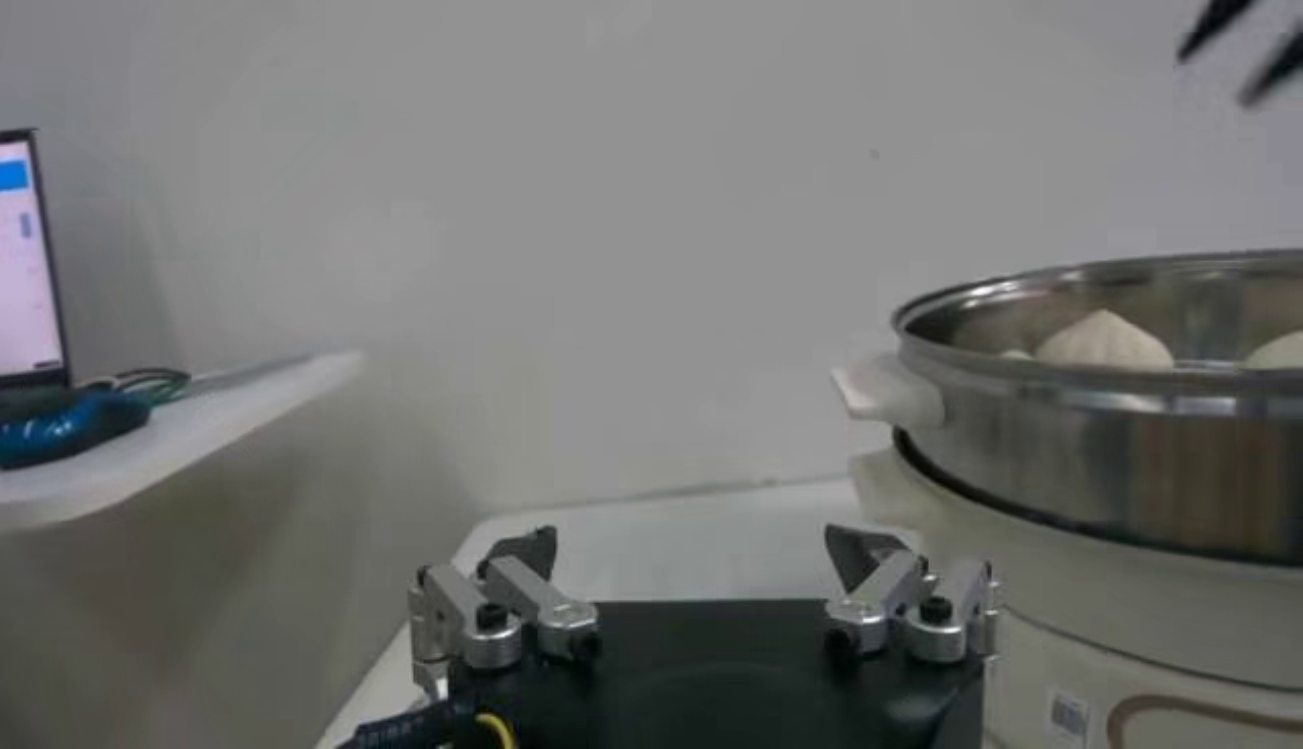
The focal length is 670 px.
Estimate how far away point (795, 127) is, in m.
0.63
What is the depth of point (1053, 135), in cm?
61.4
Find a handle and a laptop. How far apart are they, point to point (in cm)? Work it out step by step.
Handle: at (888, 395), depth ≈ 33.9 cm
Laptop: at (33, 353), depth ≈ 64.4 cm
Offset in the image plane ≈ 72.5 cm
Depth offset = 64.4 − 33.9 = 30.5 cm
Distance = √(offset in the image plane² + depth offset²) = √(72.5² + 30.5²) = 78.7 cm
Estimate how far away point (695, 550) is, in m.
0.61
